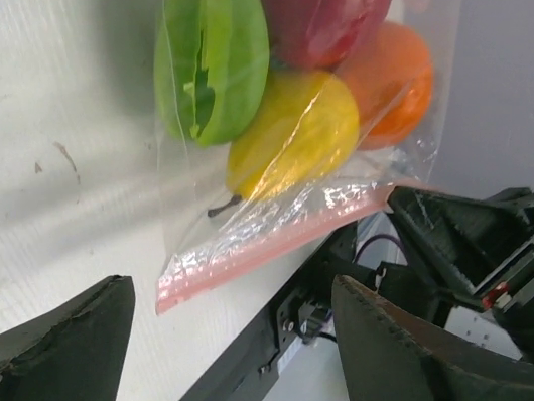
- Sharing only one half of the picture, right or left, which half would mostly show the orange at <385, 71>?
= right
- If you number the objects in this photo along a horizontal line so that the orange at <385, 71> gets a smaller number than the yellow fruit at <296, 143>, do you start counting from the right or left?
= right
- If this photo were flipped upside down, would the orange at <385, 71> appear above the yellow fruit at <296, 143>?
= no
